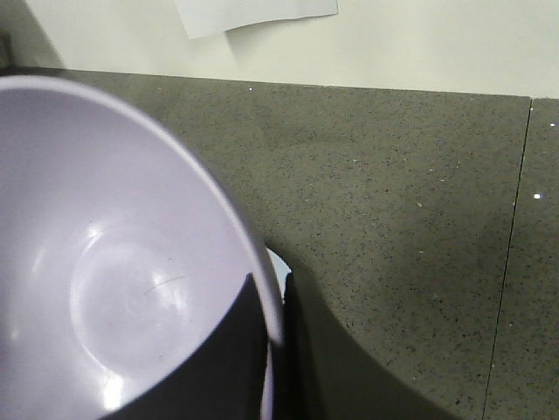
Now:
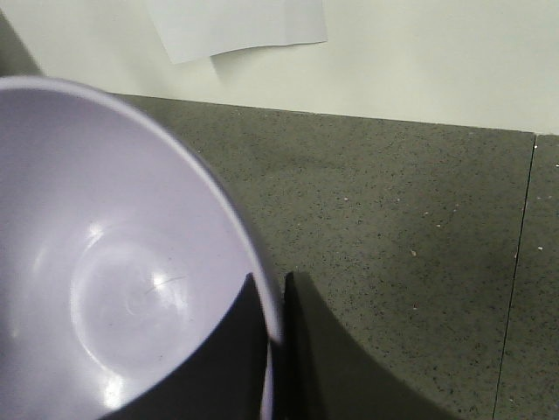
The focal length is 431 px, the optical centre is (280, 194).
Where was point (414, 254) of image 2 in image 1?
[419, 205]
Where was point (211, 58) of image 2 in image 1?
[226, 33]
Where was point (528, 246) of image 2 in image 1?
[526, 195]
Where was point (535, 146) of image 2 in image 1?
[531, 108]
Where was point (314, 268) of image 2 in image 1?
[327, 221]
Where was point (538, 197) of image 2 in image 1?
[534, 152]
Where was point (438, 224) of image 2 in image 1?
[442, 179]
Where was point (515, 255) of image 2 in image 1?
[513, 203]
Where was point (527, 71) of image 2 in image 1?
[523, 36]
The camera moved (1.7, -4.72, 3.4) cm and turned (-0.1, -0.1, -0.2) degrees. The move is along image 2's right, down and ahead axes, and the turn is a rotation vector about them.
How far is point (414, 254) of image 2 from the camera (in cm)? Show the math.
In image 1: (419, 205)
Lens distortion: small
With the camera's turn undone = (419, 205) rotated by (0.1, 0.1, 0.2) degrees = (420, 205)
Disparity in y = 205 - 254 = -49 px
Pixels from centre = 205 - 194 = 11 px
Depth = (focal length × move down - pixels from centre × move ahead) / disparity = (431 × (-4.72) - 11 × 3.4) / (-49) = (-2034.32 - 37.4) / (-49) = -2071.72 / (-49) = 42.3 cm
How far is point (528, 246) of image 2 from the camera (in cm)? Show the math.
In image 1: (526, 195)
Lens distortion: small
With the camera's turn undone = (526, 195) rotated by (0.1, 0.1, 0.2) degrees = (527, 195)
Disparity in y = 195 - 246 = -51 px
Pixels from centre = 195 - 194 = 1 px
Depth = (focal length × move down - pixels from centre × move ahead) / disparity = (431 × (-4.72) - 1 × 3.4) / (-51) = (-2034.32 - 3.4) / (-51) = -2037.72 / (-51) = 40.0 cm
